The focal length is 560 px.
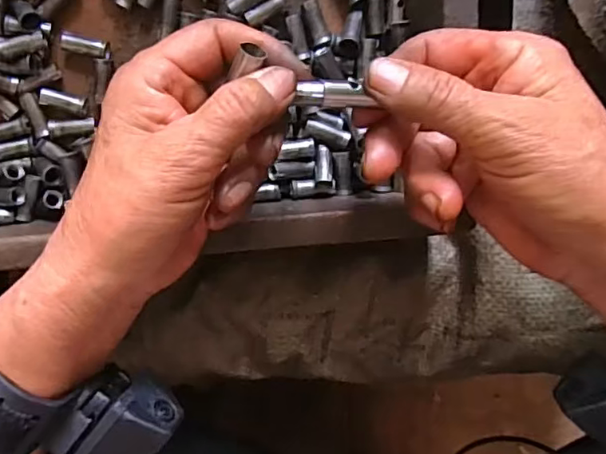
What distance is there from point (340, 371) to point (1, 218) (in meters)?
0.23

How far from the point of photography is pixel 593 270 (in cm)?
22.6

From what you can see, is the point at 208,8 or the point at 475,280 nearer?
the point at 208,8

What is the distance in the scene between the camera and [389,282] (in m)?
0.33

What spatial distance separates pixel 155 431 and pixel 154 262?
0.255 ft

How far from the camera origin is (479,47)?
0.23 metres

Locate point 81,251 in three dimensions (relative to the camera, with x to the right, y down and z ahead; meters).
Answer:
(-0.085, 0.009, 0.204)

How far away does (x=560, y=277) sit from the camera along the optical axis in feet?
0.80

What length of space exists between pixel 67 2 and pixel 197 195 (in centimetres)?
16.1

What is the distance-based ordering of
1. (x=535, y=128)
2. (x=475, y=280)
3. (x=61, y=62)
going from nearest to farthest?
(x=535, y=128) < (x=61, y=62) < (x=475, y=280)

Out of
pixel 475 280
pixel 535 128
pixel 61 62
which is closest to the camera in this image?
pixel 535 128

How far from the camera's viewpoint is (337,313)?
349mm

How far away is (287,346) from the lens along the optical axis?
34.9 cm

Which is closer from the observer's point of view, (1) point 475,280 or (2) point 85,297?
(2) point 85,297

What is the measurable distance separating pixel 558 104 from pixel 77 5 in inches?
9.46

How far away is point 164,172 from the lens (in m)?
0.20

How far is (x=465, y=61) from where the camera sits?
9.01 inches

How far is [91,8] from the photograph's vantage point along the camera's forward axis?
287 millimetres

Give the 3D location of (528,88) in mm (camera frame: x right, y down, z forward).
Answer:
(82, -52, 215)

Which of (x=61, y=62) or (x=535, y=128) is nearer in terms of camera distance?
(x=535, y=128)

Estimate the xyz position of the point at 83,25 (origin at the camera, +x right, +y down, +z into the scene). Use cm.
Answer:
(-12.2, -11.1, 28.8)

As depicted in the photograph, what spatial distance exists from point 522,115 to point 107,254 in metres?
0.16

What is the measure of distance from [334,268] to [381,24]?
0.467 ft
